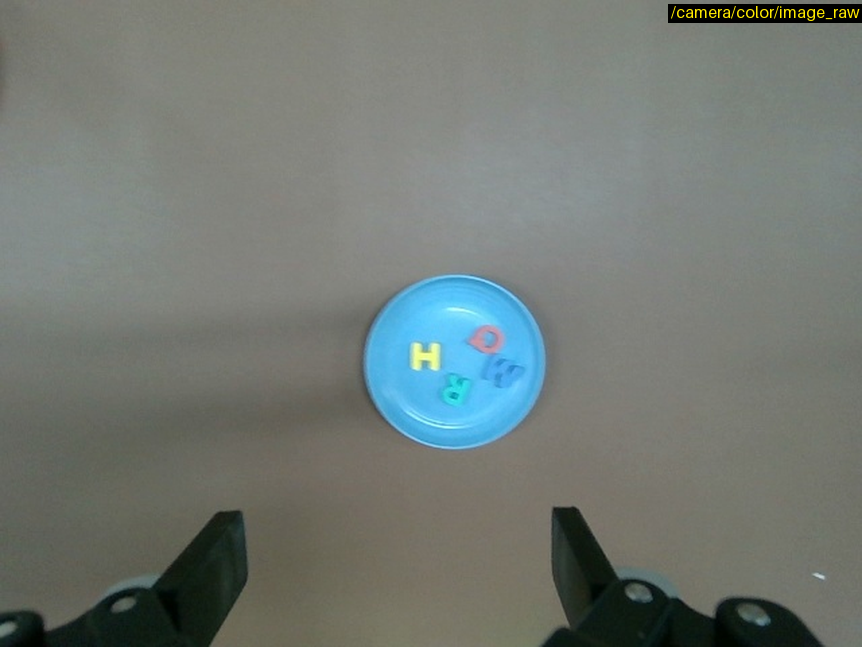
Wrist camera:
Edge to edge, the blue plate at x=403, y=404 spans 0.201m.
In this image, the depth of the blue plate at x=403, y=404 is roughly 0.597m.
